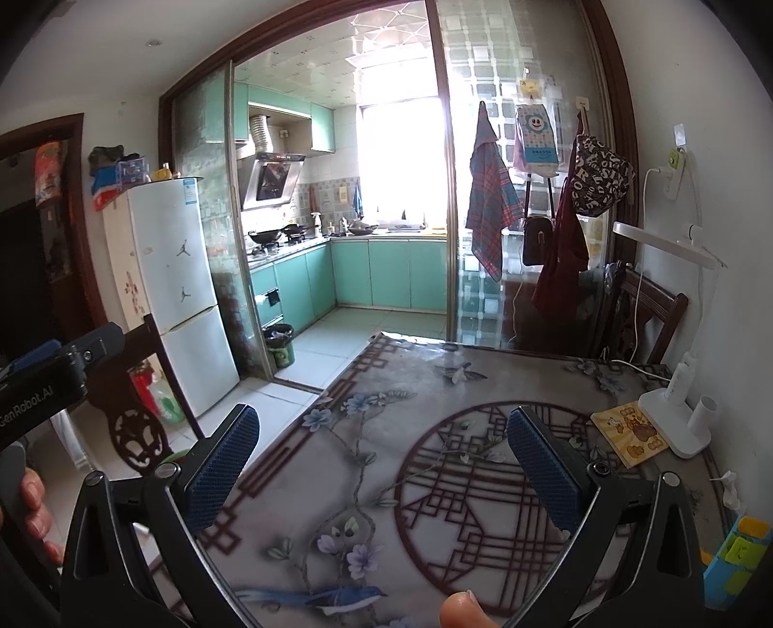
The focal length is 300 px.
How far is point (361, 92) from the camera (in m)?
2.410
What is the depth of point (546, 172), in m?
0.810
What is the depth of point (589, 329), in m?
1.054
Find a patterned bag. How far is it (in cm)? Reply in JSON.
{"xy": [602, 179], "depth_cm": 67.4}
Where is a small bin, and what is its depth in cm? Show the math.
Location: (280, 334)
Edges: (276, 323), (288, 366)
Span in the image = sqrt((288 - 276)^2 + (366 - 323)^2) = 45 px
Real span: about 34.5 cm
Depth = focal length * real span / span in the image = 300 * 34.5 / 45 = 230.0 cm
